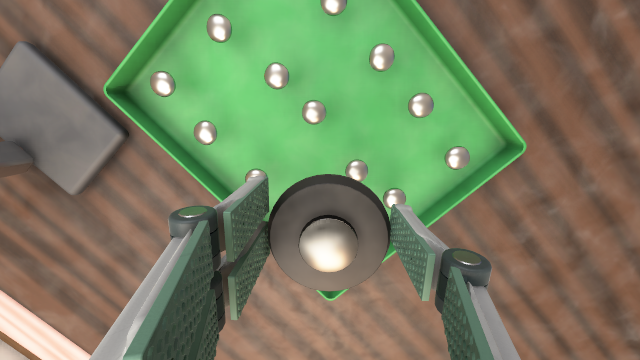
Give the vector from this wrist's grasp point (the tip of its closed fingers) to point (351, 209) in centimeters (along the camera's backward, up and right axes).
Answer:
(-0.4, 1.4, 1.5)

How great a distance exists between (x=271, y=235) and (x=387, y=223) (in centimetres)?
8.1

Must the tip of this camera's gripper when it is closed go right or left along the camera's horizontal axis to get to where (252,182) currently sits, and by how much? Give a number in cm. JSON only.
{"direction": "left", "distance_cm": 4.9}

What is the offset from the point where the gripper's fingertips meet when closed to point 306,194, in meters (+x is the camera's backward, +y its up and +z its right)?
(-0.003, 0.024, -0.015)

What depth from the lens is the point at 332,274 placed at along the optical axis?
189mm

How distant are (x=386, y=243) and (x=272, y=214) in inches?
3.22

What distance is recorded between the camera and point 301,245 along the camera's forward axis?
0.176 m

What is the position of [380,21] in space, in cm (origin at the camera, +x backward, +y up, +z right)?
(-29.0, 17.4, 6.6)

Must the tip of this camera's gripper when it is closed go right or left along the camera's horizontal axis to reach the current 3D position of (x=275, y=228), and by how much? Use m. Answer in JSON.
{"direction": "left", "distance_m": 0.037}

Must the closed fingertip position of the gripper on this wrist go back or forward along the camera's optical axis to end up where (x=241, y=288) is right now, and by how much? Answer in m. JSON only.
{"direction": "back", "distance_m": 0.033}

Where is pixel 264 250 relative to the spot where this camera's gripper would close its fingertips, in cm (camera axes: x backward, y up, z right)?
(-1.1, -1.6, -4.4)

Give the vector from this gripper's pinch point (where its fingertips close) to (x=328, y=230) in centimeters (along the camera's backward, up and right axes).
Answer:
(0.1, 0.1, 0.0)

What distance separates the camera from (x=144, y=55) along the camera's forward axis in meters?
0.294

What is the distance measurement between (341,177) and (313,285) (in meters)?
0.082

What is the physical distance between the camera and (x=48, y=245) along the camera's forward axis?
38.1 cm

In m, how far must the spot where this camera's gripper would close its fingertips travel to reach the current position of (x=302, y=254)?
0.025

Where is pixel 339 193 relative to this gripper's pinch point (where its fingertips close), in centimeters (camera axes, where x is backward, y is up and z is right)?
(-0.2, 2.4, 0.7)

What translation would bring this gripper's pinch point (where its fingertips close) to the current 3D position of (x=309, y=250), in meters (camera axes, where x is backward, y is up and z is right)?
(-0.003, -0.013, -0.013)

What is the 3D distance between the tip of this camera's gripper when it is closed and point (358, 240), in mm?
24

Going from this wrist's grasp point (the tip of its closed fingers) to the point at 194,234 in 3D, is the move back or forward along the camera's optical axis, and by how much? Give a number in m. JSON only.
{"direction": "back", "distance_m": 0.073}
